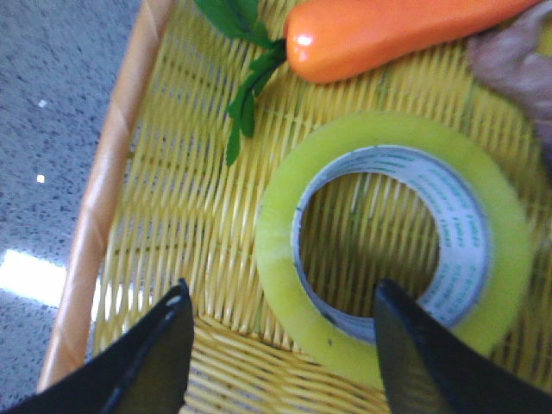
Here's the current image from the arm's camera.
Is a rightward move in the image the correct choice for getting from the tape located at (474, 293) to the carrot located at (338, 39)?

No.

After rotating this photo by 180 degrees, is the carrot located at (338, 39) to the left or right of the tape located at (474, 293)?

Right.

